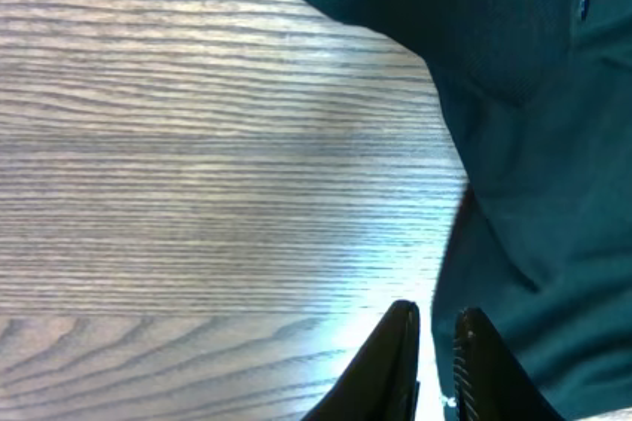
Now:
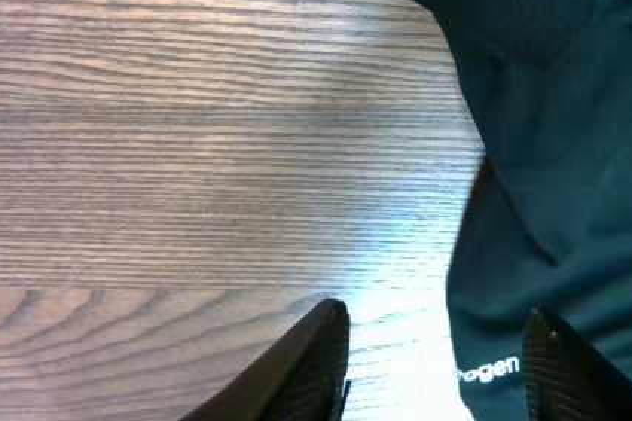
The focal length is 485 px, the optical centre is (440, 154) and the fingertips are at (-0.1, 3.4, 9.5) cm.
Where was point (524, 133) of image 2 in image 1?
[505, 162]
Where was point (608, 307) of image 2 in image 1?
[590, 331]
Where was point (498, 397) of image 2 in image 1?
out of view
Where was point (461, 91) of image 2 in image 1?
[444, 121]
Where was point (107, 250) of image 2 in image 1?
[93, 278]
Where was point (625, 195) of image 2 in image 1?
[604, 222]
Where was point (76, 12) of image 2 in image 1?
[67, 44]
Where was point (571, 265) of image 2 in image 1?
[553, 290]
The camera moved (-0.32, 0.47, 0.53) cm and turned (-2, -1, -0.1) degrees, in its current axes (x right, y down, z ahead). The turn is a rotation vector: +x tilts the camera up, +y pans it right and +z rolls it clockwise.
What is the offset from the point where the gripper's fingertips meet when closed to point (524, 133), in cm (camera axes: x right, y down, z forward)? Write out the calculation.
Match in image 1: (505, 162)
Lens distortion: small
Without the rotation = (505, 162) rotated by (2, 1, 0.1) degrees = (514, 145)
Shift in y = 145 - 133 = 12 px
Pixels from centre = 145 - 154 = -9 px
Depth = (focal length * move down - pixels from centre * move ahead) / shift = (485 * 0.47 - (-9) * 0.53) / 12 = (227.95 - (-4.77)) / 12 = 232.72 / 12 = 19.4 cm
Right of the camera = (x - centre x) * depth / focal length = (524 - 440) * 19.4 / 485 = 3.4 cm
Down from the camera = (y - centre y) * depth / focal length = (133 - 154) * 19.4 / 485 = -0.8 cm
From the fingertips = (right, down, depth) - fingertips = (3.4, -0.8, 19.4) - (-0.1, 3.4, 9.5) = (3.5, -4.2, 9.9) cm
Would the fingertips close on that exact spot? no
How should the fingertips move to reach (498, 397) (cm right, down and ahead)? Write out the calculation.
Match in image 1: out of view, so can't triangulate
Depth by eye ≈ 24.4 cm
Right of the camera = (x - centre x) * depth / focal length = (498 - 440) * 24.4 / 485 = 2.9 cm
Down from the camera = (y - centre y) * depth / focal length = (397 - 154) * 24.4 / 485 = 12.2 cm
From the fingertips = (right, down, depth) - fingertips = (2.9, 12.2, 24.4) - (-0.1, 3.4, 9.5) = (3.0, 8.8, 14.9) cm
Would the fingertips close on that exact spot? no
